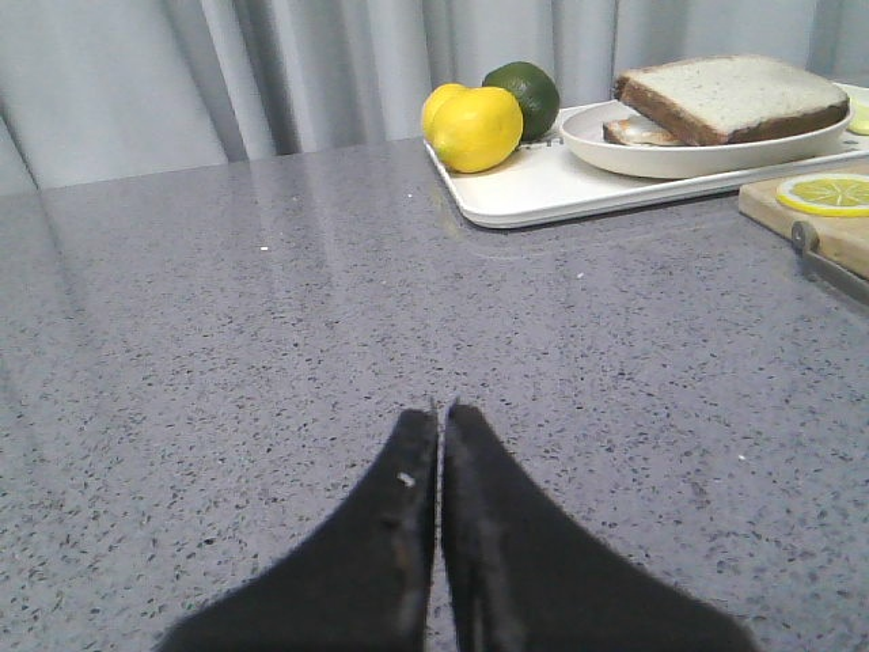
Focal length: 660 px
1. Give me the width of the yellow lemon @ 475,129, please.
0.072 m
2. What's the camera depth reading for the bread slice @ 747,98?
0.456 m
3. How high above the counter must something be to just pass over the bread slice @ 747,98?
0.059 m
